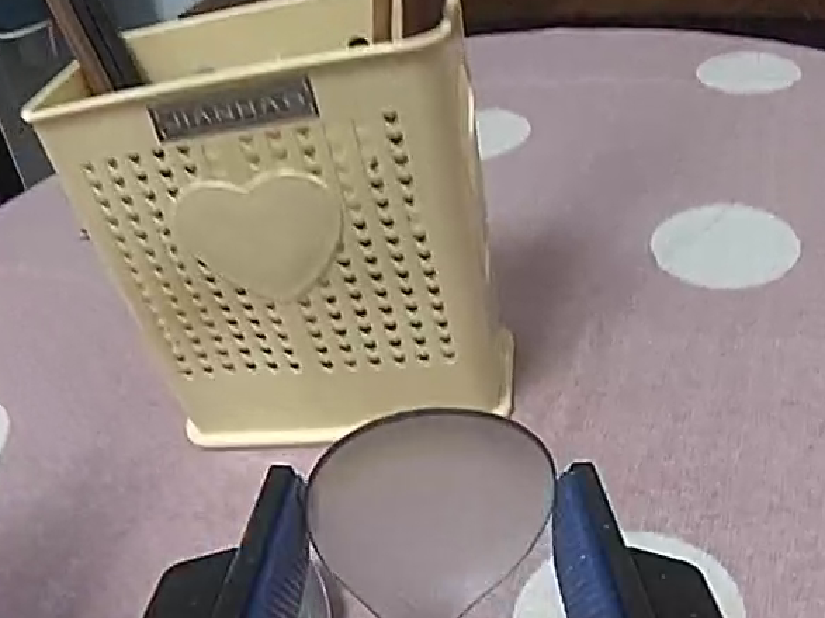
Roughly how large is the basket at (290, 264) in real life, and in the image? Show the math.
True size ≈ 16.7 cm
Edge pixels: (236, 8), (304, 442)
Size in the image = √((304 − 236)² + (442 − 8)²) = 439 px
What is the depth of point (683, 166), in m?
0.451
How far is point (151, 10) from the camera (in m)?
1.046
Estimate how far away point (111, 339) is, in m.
0.420
